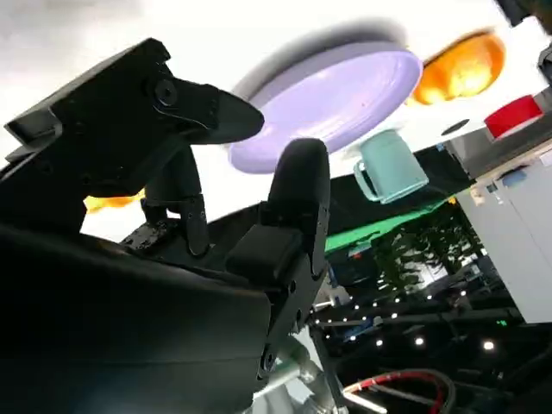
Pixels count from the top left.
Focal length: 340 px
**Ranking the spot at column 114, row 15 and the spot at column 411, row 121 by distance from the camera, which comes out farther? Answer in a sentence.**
Seen from the camera, of the spot at column 114, row 15 and the spot at column 411, row 121 the further one is the spot at column 411, row 121.

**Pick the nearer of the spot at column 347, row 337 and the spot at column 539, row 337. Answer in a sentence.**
Between the spot at column 347, row 337 and the spot at column 539, row 337, the lens is nearest to the spot at column 539, row 337.

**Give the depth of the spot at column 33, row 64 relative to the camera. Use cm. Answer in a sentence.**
The photo places the spot at column 33, row 64 at a depth of 16.9 centimetres.

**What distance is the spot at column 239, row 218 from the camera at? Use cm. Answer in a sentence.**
The spot at column 239, row 218 lies at roughly 88.5 centimetres from the camera.

